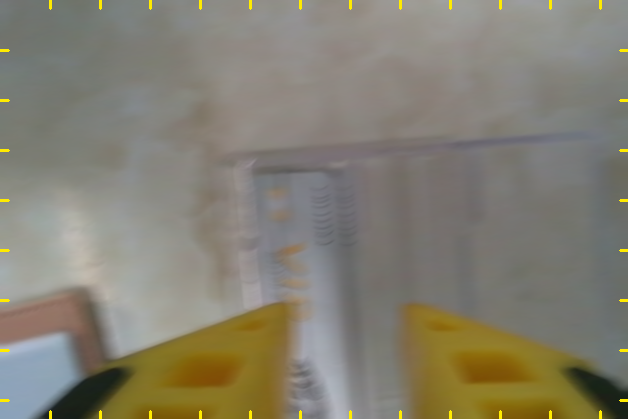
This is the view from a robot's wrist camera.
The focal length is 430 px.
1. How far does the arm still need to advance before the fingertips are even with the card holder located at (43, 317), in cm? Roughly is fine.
5
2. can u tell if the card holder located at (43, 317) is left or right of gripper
left
